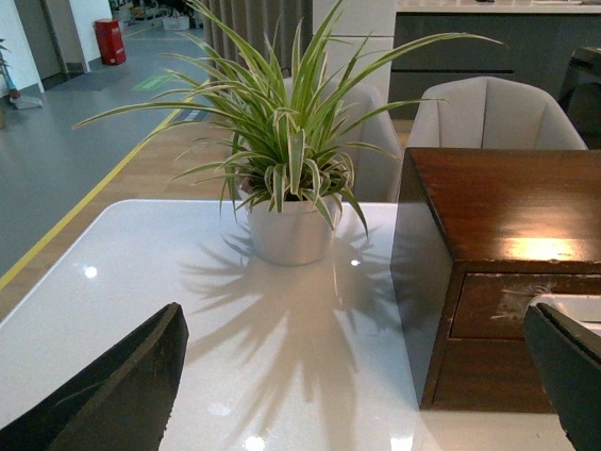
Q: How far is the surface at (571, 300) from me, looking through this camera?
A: around 35.9 cm
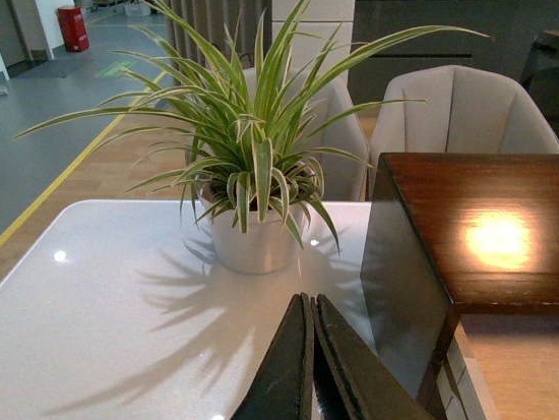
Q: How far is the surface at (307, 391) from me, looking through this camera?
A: around 6.6 cm
